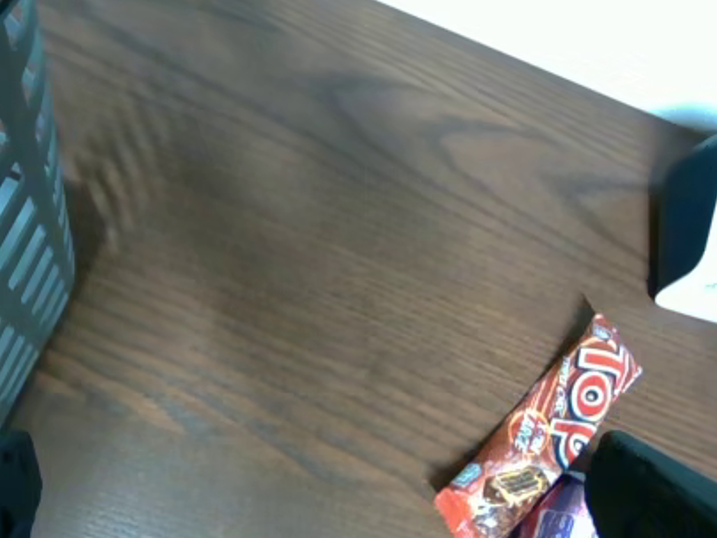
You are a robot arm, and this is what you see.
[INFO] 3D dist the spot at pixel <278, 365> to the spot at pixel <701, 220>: 295 millimetres.
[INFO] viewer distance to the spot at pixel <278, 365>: 345 millimetres.
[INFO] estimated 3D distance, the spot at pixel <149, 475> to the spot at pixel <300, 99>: 261 millimetres.
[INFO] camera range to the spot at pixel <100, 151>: 348 millimetres.
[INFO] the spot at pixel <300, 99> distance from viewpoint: 401 millimetres.
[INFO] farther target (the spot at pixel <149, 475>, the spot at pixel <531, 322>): The spot at pixel <531, 322>.
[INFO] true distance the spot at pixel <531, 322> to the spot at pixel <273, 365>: 181 millimetres.
